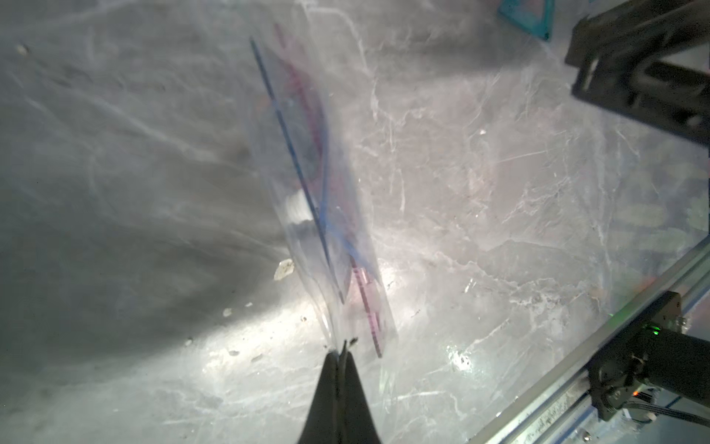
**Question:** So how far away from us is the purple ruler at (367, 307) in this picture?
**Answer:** Depth: 6 inches.

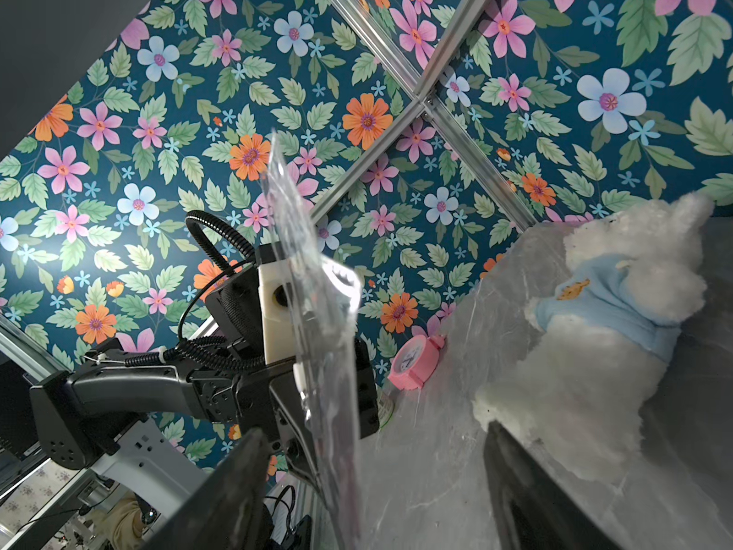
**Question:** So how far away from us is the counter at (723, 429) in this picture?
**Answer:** Depth: 10 inches.

